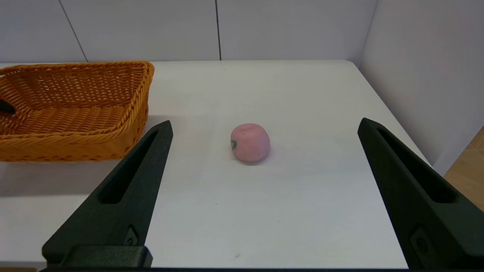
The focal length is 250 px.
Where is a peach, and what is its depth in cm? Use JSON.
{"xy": [250, 142], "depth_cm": 37.0}
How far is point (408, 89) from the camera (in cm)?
48.0
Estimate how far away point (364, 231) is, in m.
0.303
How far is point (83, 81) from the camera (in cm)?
46.2
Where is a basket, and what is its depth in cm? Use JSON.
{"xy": [75, 113], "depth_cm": 48.5}
